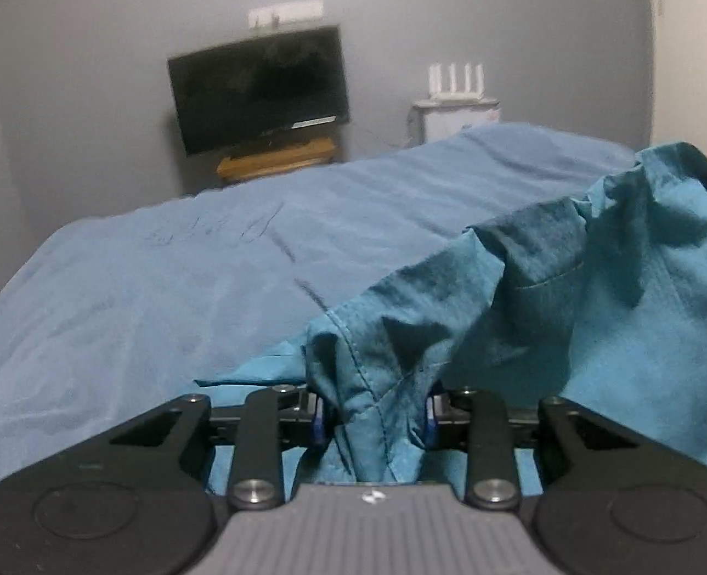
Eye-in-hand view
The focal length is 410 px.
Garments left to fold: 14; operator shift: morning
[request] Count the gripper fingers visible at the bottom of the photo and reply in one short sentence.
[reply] There are two gripper fingers.
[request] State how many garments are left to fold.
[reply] 14 garments
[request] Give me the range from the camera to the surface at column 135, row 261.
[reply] 2.5 feet
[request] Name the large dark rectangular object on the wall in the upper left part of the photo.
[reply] A television
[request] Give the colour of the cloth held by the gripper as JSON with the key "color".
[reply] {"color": "teal"}
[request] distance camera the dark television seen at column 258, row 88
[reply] 5.4 feet
